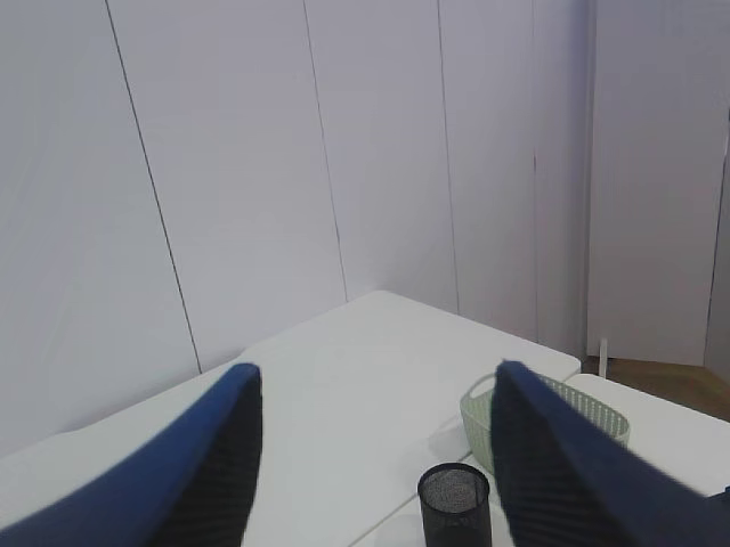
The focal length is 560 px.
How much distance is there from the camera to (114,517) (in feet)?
0.220

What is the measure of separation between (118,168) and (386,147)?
0.634 metres

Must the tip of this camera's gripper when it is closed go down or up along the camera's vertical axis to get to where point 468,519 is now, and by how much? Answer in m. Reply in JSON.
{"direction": "down", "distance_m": 0.262}

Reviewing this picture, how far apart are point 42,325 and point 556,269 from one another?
1611 mm

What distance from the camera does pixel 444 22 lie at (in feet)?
4.673

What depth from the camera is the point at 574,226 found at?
202.7cm

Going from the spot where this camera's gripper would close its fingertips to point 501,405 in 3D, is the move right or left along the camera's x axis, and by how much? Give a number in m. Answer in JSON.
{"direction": "right", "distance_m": 0.024}

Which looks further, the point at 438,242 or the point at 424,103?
the point at 438,242

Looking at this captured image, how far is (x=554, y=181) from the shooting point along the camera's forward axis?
1.886m

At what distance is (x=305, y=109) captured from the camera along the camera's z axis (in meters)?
1.233

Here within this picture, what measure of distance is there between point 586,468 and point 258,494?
33.04 inches

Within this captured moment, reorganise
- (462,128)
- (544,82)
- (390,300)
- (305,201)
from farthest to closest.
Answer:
(544,82), (462,128), (390,300), (305,201)

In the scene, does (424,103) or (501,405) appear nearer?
(501,405)

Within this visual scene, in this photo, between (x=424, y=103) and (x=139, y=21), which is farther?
(x=424, y=103)

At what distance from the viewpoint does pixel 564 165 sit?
1.900 metres

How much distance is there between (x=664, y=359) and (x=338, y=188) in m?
1.459

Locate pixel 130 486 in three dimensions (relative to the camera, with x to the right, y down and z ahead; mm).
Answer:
(-31, 31, 75)

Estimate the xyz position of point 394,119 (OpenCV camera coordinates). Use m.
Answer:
(0.069, -0.336, 1.393)

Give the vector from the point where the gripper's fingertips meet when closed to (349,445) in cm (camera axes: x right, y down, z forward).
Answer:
(-2.9, 27.6, 78.6)

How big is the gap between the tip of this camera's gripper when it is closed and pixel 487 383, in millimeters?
806

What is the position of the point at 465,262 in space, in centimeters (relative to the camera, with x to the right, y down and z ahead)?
(30.1, 2.5, 168.9)

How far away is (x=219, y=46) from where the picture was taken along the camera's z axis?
108.7cm

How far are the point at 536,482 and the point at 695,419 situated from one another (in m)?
0.935

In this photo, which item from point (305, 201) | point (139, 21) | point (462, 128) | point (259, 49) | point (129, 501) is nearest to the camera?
point (129, 501)

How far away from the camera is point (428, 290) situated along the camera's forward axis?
1.610m

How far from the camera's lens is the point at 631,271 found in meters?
1.999

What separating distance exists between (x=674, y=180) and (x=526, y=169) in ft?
1.605
